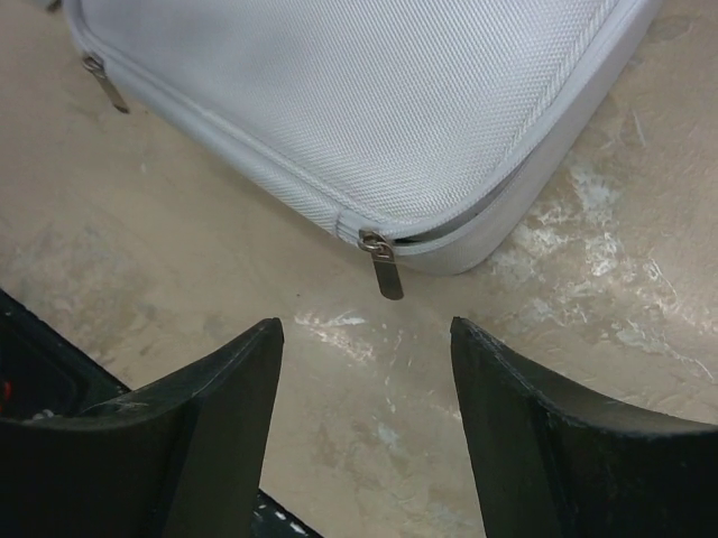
shallower of point (x=588, y=80) and point (x=285, y=380) - point (x=588, y=80)
range to point (x=311, y=50) - 7.1 in
point (x=581, y=48) depth from viewpoint - 5.7 in
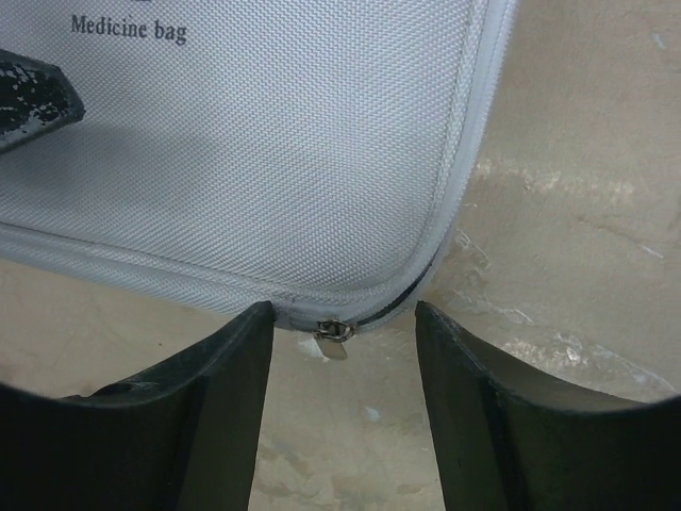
shallower of point (x=70, y=218) and point (x=310, y=164) - point (x=310, y=164)
range to point (x=159, y=316) - 10.1 in
point (x=267, y=276) depth from viewpoint - 5.8 in
